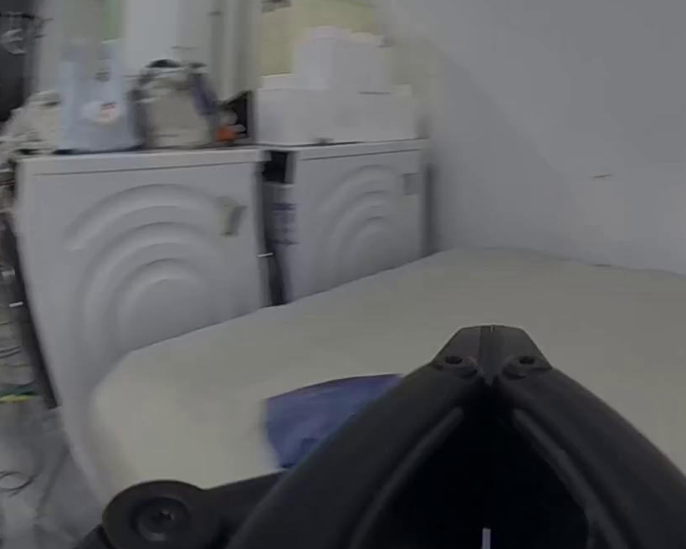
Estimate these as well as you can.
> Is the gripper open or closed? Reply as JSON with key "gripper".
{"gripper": "closed"}
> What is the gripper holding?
Nothing visible
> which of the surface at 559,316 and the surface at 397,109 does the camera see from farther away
The farther one is the surface at 397,109.
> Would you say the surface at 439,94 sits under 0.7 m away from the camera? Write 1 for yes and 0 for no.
0
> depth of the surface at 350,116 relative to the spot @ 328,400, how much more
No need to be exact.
0.6 m behind.
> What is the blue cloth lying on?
A cream padded surface
